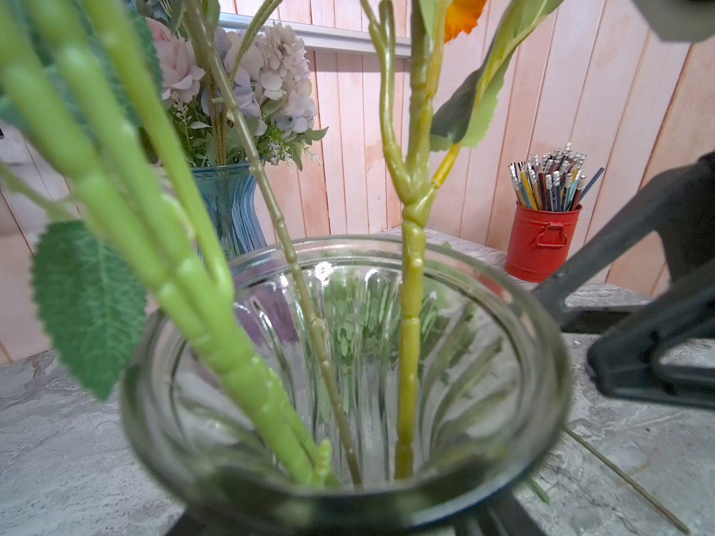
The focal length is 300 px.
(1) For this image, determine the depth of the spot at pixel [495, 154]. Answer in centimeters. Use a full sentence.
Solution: The range from the camera to the spot at pixel [495, 154] is 63.7cm.
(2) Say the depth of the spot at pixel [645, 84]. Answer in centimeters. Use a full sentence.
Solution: Relative to the camera, the spot at pixel [645, 84] sits at a depth of 44.8cm.
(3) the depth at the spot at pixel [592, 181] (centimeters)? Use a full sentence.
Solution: The camera is separated from the spot at pixel [592, 181] by 48.0cm.
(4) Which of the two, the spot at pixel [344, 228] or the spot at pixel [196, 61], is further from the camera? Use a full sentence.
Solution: Of the two, the spot at pixel [344, 228] and the spot at pixel [196, 61], the farther is the spot at pixel [344, 228].
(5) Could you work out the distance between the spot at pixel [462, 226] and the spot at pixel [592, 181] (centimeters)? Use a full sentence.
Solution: The Euclidean distance from the spot at pixel [462, 226] to the spot at pixel [592, 181] measures 28.5cm.
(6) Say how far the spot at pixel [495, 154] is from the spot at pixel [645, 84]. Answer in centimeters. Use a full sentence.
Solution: The straight-line distance between the spot at pixel [495, 154] and the spot at pixel [645, 84] is 23.0cm.
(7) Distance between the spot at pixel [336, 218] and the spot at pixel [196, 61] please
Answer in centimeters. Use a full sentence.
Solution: The estimated distance from the spot at pixel [196, 61] to the spot at pixel [336, 218] is 47.0cm.
